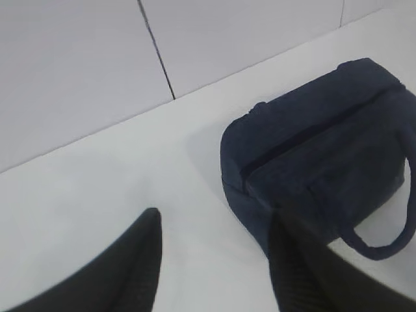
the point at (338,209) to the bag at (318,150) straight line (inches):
2
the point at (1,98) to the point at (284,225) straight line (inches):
21
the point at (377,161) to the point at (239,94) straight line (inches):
13
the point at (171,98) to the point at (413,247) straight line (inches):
18
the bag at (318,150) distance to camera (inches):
12
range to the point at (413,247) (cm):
40
